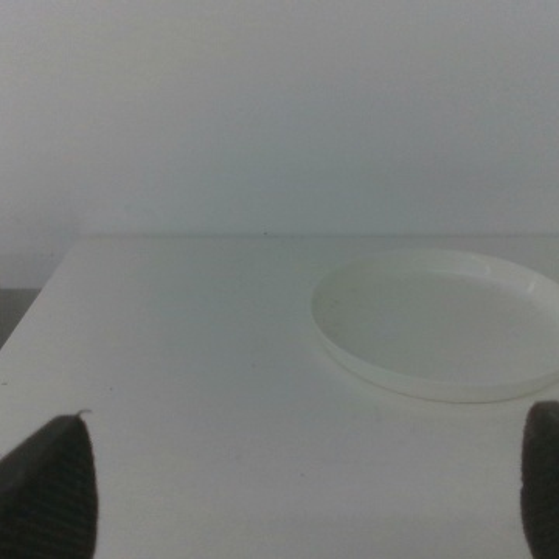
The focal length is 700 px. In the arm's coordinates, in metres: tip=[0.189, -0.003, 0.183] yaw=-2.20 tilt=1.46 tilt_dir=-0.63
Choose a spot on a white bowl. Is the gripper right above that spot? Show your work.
White bowl: at (451, 323)
Going straight down, the gripper lands: below the image
Error right in the image ≈ 0.113 m
Error up in the image ≈ 0.324 m
Image right, in the arm's axes = (cos(yaw), sin(yaw)) = (cos(-2.20), sin(-2.20)) = (-0.589, -0.808)
Image up, in the arm's axes = (-sin(yaw), cos(yaw)) = (0.808, -0.589)
Move = error right × image right + error up × image up = 0.113 × (-0.589, -0.808) + 0.324 × (0.808, -0.589) = (0.195, -0.282) m
Goal = tip + move = (0.189, -0.003) + (0.195, -0.282) = (0.384, -0.285) m
Distance to move = √(0.195² + (-0.282)²) = 0.343 m
Lined up (within 0.02 m)? 0.343 ≥ 0.02, so no
